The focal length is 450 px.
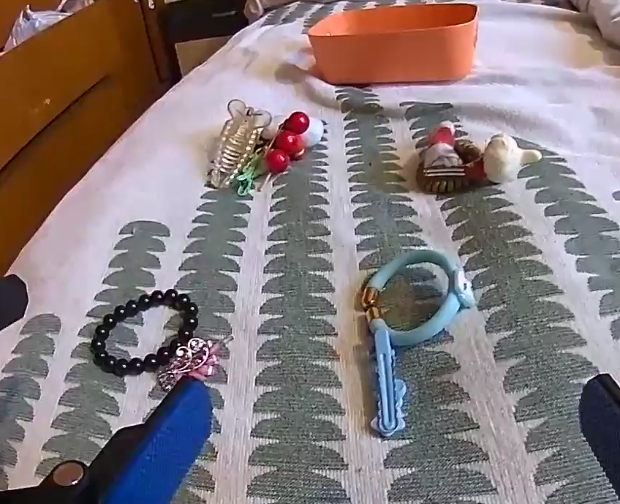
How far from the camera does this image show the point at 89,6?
0.985m

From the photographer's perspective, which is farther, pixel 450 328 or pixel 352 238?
pixel 352 238

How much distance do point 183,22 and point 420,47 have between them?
1.401 metres

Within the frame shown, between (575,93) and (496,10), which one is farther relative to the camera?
(496,10)

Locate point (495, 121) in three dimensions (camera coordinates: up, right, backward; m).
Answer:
(0.121, 0.166, -0.377)

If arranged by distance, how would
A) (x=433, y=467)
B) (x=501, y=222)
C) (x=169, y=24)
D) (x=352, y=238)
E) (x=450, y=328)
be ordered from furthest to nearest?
(x=169, y=24) → (x=352, y=238) → (x=501, y=222) → (x=450, y=328) → (x=433, y=467)

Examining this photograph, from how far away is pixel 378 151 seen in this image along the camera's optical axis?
0.390m

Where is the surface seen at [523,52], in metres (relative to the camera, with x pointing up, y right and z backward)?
(0.281, 0.285, -0.534)

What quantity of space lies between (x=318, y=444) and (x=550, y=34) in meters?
0.712

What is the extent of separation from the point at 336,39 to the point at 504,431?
43.7 cm

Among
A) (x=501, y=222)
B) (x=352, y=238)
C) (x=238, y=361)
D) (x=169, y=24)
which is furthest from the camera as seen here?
(x=169, y=24)

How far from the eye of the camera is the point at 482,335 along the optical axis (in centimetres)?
21.5

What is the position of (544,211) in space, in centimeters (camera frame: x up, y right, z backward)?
(2.7, 15.1, -26.6)

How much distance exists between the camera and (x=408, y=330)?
23.7 centimetres

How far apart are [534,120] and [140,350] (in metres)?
0.369

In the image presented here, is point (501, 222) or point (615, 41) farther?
point (615, 41)

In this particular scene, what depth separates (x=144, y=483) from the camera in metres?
0.077

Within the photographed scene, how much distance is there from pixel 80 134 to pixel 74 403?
108.7 centimetres

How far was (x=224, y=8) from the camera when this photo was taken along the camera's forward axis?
4.725ft

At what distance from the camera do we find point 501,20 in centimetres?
67.6

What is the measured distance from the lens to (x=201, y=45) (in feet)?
5.152

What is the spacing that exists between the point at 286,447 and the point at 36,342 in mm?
193

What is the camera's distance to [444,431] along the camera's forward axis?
18.9 cm
